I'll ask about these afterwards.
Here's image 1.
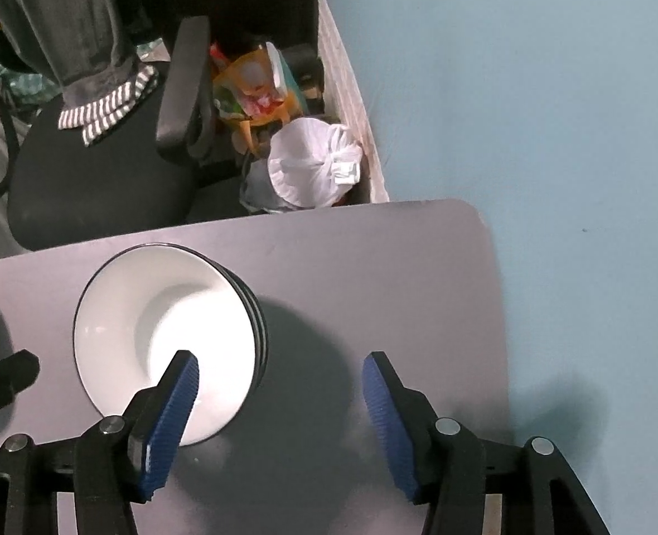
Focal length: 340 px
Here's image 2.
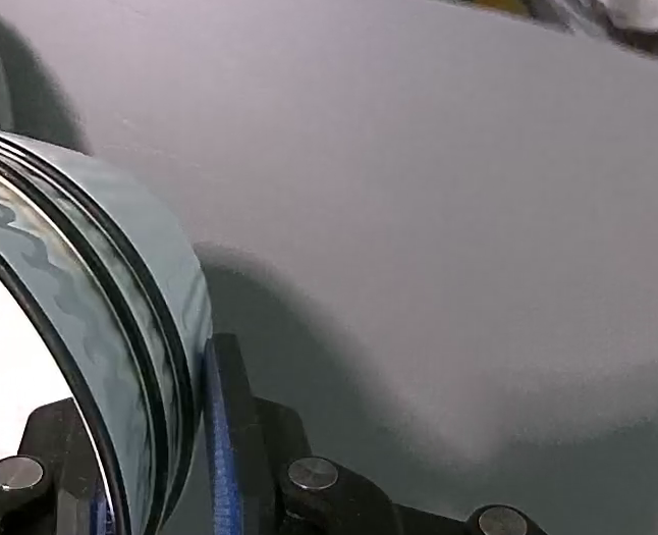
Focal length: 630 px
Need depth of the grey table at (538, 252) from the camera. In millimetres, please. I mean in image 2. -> 221
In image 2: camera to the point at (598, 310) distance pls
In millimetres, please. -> 223
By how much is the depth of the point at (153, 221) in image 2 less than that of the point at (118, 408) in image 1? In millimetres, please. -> 34
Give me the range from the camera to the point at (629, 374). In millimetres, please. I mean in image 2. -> 226
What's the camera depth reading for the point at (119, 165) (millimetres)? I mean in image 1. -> 514
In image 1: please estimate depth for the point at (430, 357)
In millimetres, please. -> 261
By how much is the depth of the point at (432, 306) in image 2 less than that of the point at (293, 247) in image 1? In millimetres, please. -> 46
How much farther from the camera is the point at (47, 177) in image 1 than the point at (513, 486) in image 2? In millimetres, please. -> 265
